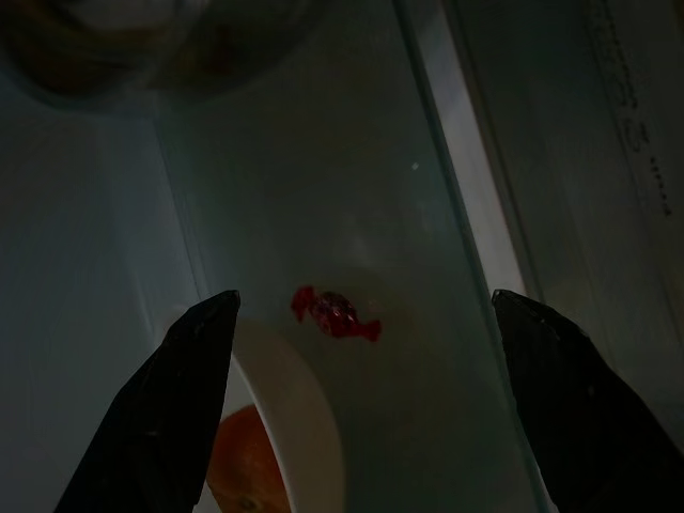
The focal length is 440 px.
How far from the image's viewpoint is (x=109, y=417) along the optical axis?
0.070m

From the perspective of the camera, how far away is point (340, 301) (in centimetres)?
23.3

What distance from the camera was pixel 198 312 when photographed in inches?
3.67

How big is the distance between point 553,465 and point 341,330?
15.7cm

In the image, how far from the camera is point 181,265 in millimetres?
334

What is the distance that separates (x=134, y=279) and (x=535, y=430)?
1.087 feet

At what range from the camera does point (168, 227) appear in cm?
33.6

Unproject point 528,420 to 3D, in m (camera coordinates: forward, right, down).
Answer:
(0.088, 0.037, 0.033)

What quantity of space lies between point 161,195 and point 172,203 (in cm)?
1.2

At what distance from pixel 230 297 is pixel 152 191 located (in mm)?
273

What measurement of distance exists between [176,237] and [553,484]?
0.311 m

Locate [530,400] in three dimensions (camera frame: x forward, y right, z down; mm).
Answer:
(87, 37, 29)

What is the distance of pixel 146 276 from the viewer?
34.4cm

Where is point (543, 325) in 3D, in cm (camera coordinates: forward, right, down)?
(8.3, 3.8, 1.3)

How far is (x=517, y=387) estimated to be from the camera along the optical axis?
0.305 ft

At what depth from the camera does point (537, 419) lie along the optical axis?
8.4cm

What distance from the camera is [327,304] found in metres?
0.237
